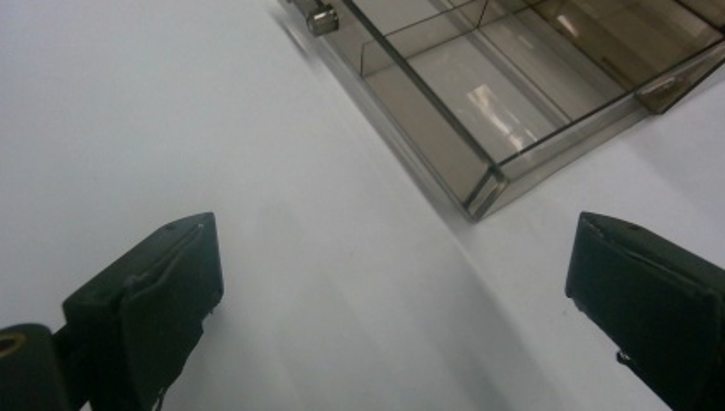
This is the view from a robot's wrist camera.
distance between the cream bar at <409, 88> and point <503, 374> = Not found.
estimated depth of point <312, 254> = 5.0 inches.
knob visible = Yes.
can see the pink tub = No.
